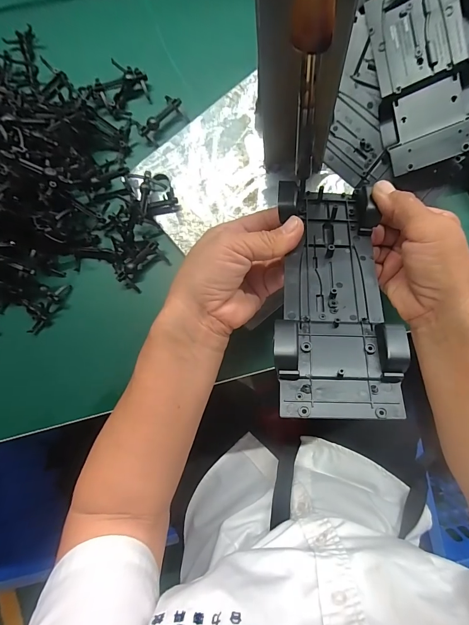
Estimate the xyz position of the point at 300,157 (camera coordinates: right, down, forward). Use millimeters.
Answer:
(52, -110, 246)

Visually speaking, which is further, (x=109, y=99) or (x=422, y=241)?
(x=109, y=99)

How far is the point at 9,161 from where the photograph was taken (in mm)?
320

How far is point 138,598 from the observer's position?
0.209m

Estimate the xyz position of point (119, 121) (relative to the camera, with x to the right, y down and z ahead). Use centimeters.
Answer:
(-11.0, -18.8, 37.6)

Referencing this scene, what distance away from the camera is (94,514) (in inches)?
10.42

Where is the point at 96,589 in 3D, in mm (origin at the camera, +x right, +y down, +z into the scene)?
(-88, 184, 208)

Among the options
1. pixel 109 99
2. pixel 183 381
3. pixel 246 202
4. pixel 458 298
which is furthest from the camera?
pixel 109 99

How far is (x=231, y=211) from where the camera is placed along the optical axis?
1.096 feet

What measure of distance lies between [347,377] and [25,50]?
453 mm

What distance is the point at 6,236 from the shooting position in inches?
12.61

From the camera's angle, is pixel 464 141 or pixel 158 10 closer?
pixel 464 141

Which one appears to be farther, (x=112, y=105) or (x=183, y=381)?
(x=112, y=105)

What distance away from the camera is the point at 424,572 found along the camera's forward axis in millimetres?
213

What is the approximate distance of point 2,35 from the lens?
1.297ft

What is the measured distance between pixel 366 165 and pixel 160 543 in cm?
40.1

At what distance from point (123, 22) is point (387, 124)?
0.977 feet

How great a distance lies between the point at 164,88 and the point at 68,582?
440 mm

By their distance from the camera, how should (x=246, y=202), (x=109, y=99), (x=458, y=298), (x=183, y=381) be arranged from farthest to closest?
(x=109, y=99) > (x=246, y=202) > (x=183, y=381) > (x=458, y=298)

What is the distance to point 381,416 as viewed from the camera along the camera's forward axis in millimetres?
165

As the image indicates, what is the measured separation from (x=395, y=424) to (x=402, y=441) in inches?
1.20

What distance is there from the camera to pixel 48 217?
337mm

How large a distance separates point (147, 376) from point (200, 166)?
0.215 meters
